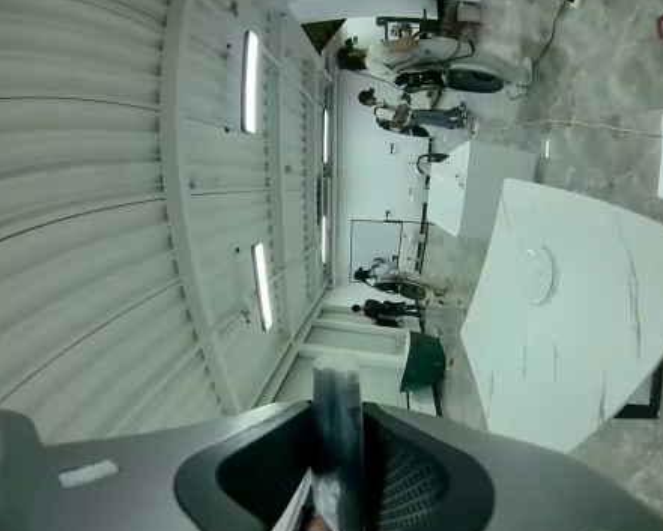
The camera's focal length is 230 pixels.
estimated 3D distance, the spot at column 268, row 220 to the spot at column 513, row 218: 3.76 m
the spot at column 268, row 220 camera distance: 3.96 m
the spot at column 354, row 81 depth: 5.04 m
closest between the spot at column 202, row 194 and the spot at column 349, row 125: the spot at column 202, row 194
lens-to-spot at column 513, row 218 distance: 0.71 m
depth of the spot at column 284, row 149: 4.27 m
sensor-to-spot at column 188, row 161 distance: 2.11 m
